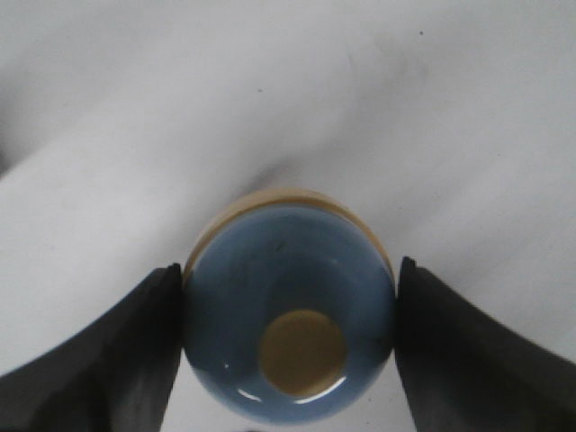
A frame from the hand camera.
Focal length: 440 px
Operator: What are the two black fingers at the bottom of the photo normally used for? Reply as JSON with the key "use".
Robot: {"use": "gripping and holding objects"}
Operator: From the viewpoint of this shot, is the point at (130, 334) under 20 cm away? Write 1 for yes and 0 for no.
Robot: 1
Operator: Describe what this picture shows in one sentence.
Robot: A round, shiny blue-grey object with a tan rim and a brown circle on its face sits between two black gripper fingers, with a pale, speckled surface behind it.
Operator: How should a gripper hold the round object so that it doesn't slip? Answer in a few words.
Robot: Grip it evenly from opposite sides
